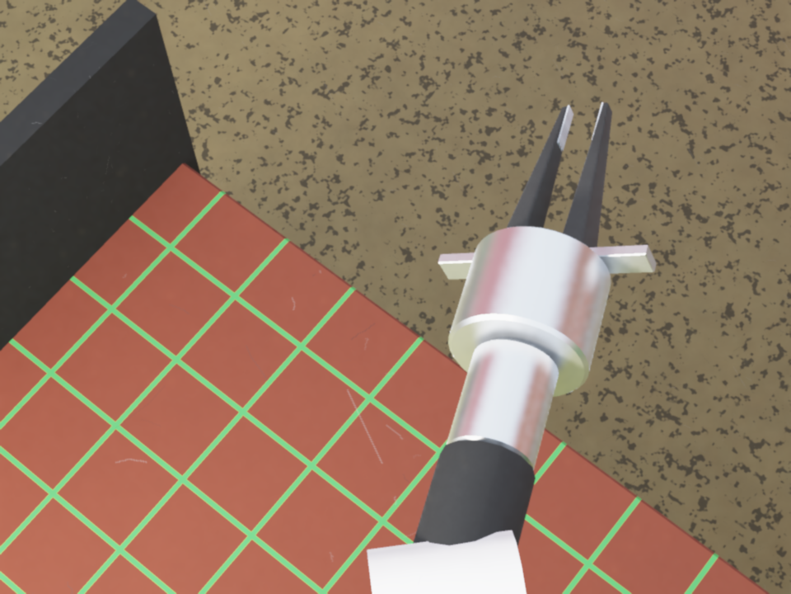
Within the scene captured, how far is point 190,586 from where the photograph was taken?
0.925 metres

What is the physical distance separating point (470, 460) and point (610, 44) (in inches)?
51.73

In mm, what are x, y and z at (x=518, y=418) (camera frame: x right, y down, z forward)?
(55, 54, 695)

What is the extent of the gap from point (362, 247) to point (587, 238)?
3.485 feet

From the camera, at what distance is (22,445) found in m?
0.963

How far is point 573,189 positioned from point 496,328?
1139 mm

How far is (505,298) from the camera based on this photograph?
0.714 metres

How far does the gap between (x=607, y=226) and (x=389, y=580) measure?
1214 millimetres

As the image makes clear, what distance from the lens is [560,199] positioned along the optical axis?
182.9 centimetres

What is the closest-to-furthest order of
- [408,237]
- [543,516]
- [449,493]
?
[449,493]
[543,516]
[408,237]

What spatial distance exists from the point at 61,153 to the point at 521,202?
0.288 m

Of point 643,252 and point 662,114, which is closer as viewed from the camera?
point 643,252

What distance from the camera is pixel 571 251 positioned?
72.9cm

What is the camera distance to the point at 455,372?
0.977 m

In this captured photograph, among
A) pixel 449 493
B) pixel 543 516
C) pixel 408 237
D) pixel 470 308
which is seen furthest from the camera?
pixel 408 237

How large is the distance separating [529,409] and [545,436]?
0.264 m

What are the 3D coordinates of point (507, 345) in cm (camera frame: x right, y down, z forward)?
(5.1, 2.2, 71.4)

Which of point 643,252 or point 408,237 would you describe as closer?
point 643,252

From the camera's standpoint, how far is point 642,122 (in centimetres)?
186.9

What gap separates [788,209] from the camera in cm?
181.8

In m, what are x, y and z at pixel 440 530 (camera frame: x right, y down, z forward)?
(0.019, 0.099, 0.664)

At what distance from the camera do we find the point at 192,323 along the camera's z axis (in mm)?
994
